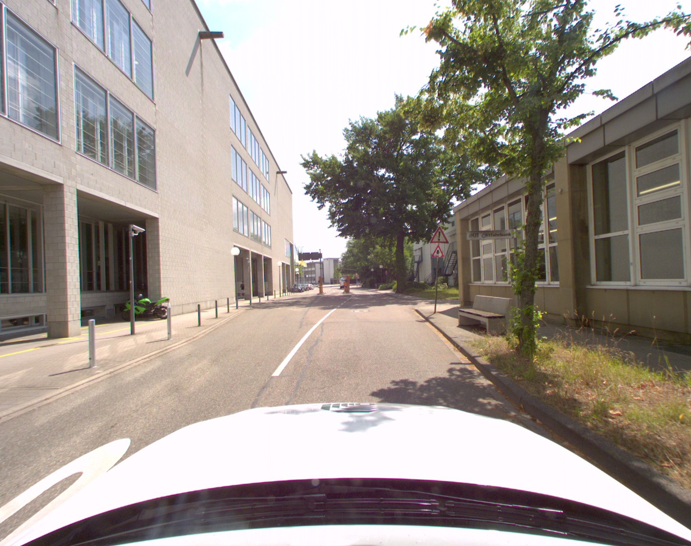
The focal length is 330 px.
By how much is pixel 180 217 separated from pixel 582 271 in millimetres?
17988

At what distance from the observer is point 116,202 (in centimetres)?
1262

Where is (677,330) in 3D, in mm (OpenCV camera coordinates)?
(6380, 1097, 6341)

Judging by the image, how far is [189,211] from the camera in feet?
62.2

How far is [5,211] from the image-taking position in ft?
37.1

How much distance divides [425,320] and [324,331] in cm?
429

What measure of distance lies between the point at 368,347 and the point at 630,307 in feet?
19.4

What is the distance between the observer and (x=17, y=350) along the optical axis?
830 centimetres

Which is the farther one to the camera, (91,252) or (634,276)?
(91,252)

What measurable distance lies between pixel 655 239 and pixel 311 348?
943 cm

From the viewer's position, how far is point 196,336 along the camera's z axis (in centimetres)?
1016

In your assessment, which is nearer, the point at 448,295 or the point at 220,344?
the point at 220,344

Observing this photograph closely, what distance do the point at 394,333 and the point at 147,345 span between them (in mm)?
6576

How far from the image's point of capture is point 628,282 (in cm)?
759

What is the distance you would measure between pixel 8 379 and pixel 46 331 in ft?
27.3

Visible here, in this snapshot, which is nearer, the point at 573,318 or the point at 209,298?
the point at 573,318

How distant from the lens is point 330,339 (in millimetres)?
8420

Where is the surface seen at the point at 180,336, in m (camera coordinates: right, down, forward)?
(-4.94, 1.89, 9.79)

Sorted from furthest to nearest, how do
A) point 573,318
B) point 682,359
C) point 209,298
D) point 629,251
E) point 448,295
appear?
point 448,295, point 209,298, point 573,318, point 629,251, point 682,359

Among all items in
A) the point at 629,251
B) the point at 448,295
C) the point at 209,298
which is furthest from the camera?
the point at 448,295

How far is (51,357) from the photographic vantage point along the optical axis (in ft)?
24.3

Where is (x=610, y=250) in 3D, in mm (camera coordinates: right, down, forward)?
(7012, -594, 8767)

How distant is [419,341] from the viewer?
7.82 meters
